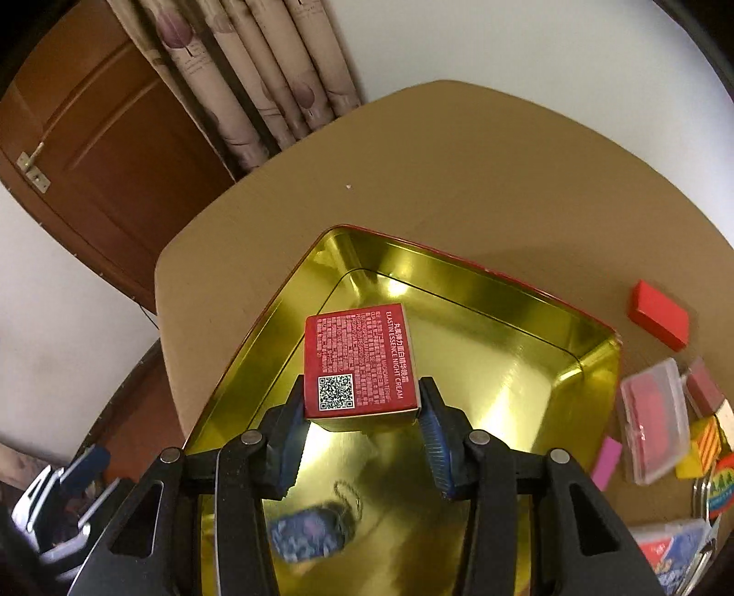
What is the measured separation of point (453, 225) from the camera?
204 millimetres

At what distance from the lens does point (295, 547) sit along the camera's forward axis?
10.6 centimetres

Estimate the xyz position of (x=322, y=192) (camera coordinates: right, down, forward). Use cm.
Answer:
(-4.5, -11.8, 26.3)

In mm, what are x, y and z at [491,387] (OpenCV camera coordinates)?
(70, 43, 143)

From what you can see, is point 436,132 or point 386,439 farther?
point 436,132

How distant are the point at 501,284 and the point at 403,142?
0.755 feet

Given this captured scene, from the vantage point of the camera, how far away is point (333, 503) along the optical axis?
13.4cm

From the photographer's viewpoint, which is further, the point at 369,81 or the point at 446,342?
the point at 369,81

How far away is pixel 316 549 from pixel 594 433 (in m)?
0.146

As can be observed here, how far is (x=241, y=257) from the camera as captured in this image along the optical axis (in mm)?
248

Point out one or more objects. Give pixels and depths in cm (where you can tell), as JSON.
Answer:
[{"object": "red night-cream box", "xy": [360, 361], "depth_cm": 10.3}, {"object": "red block", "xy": [658, 314]}, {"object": "tan table", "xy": [458, 160], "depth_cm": 24.0}, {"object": "gold-lined tin", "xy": [458, 275], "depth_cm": 14.0}, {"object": "clear case", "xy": [654, 422]}, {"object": "blue key fob", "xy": [307, 534], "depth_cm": 11.1}]

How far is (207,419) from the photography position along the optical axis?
0.125 m

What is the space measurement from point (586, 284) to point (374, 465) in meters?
0.183

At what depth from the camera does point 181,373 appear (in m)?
0.206

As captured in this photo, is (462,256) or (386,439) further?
(462,256)

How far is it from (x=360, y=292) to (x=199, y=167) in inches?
30.20

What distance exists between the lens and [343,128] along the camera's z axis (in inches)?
12.91

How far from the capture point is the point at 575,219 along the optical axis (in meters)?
0.178
